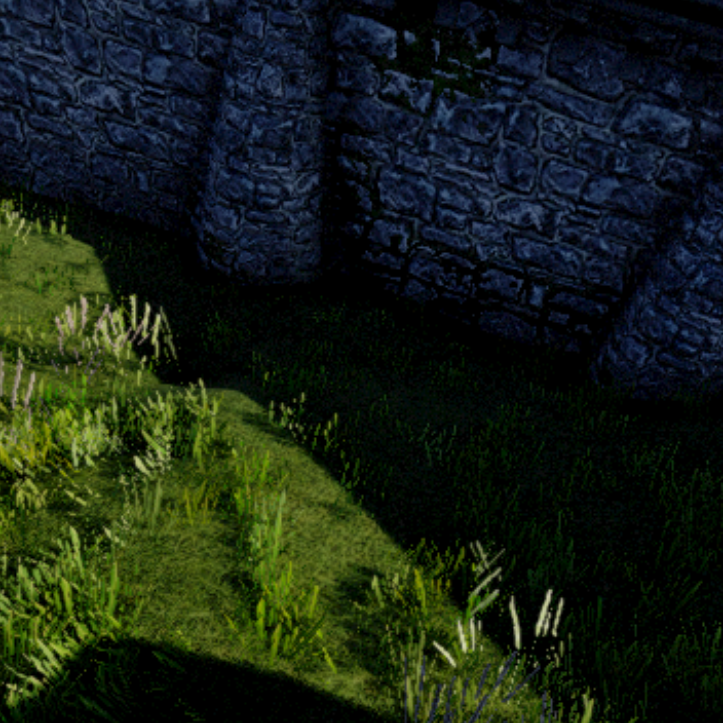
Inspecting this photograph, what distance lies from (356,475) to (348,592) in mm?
1634

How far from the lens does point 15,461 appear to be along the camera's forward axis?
21.4 feet

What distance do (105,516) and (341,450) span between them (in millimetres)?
2383

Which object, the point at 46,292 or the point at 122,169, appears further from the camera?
the point at 122,169

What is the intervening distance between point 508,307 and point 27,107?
10445 mm

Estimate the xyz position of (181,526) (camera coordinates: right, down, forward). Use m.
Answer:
(-1.56, 1.50, 6.20)

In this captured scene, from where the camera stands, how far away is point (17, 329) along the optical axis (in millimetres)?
10360

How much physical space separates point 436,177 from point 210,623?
9043 mm

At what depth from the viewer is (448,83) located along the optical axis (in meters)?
11.1

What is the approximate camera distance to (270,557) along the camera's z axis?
5814mm

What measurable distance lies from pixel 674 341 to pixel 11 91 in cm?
1368

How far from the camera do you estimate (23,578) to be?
553cm

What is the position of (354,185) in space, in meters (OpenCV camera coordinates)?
(-0.04, -3.30, 12.78)

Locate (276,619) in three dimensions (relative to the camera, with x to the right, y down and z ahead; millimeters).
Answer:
(-624, 2004, 5173)

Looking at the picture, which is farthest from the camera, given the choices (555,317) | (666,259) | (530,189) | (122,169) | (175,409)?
(122,169)

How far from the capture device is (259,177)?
39.1 feet

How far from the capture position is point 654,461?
857 cm

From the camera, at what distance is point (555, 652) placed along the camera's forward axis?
216 inches

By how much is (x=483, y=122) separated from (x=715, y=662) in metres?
8.96

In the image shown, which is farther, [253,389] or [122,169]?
[122,169]

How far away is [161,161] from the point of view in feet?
46.4

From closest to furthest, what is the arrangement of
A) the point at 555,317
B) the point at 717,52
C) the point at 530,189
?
1. the point at 717,52
2. the point at 530,189
3. the point at 555,317

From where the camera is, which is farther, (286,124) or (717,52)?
(286,124)
